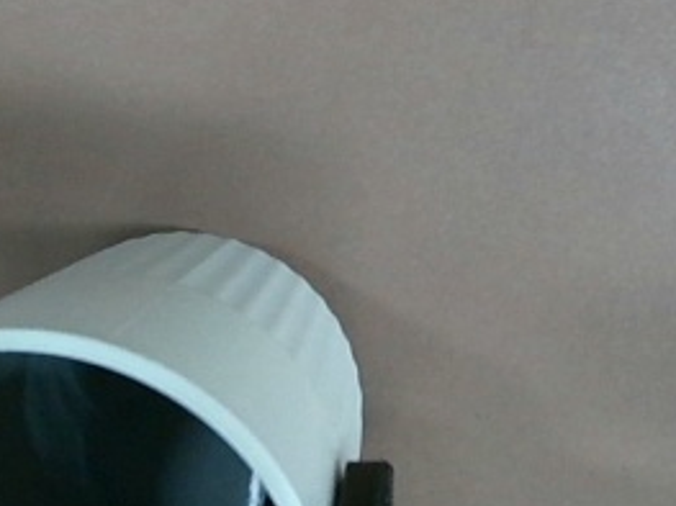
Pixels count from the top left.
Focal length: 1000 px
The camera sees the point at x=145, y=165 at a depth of 8.9 in.
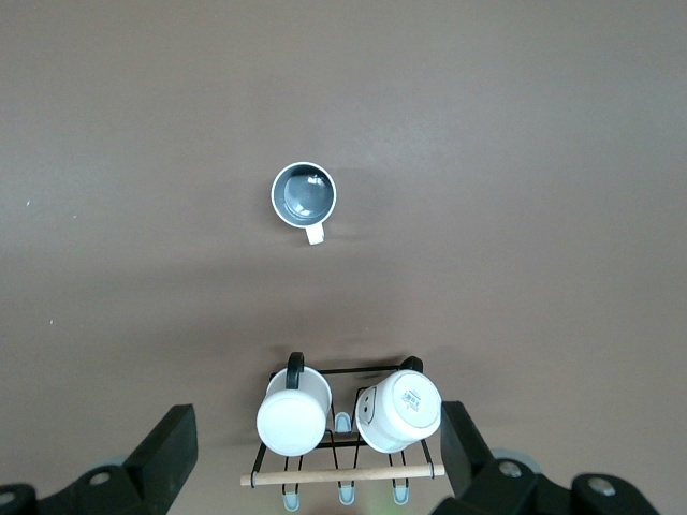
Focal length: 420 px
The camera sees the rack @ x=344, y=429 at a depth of 23.5 in.
